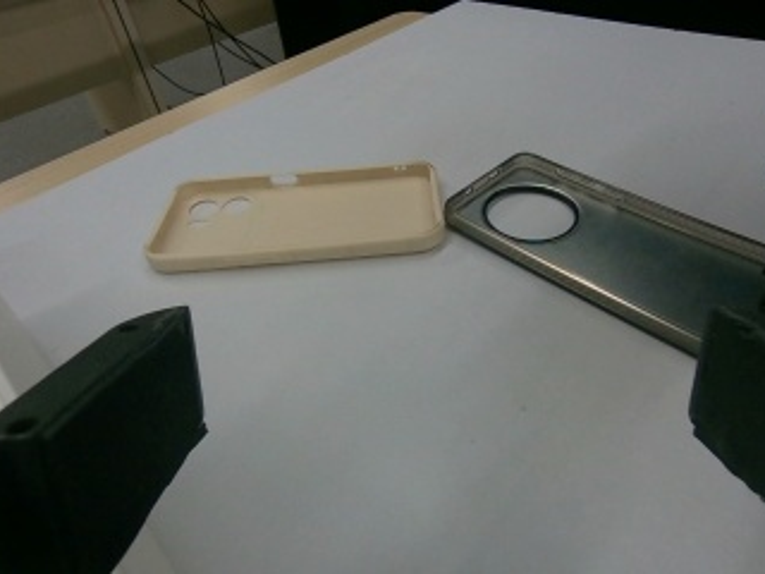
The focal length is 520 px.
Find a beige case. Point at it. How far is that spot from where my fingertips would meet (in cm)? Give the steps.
Where the fingertips would meet: pixel (447, 321), depth ≈ 11.4 cm
Beige case: pixel (261, 221), depth ≈ 31.4 cm
Forward = object depth - fingertip depth = 31.4 - 11.4 = 20.0 cm
Right of the fingertips ≈ -9.5 cm
Down from the fingertips ≈ -4.7 cm
Distance = √(forward² + right² + down²) = √(20.0² + (-9.5)² + (-4.7)²) = 22.6 cm
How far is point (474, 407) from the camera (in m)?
0.208
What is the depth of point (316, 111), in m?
0.425
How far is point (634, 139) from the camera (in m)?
0.354
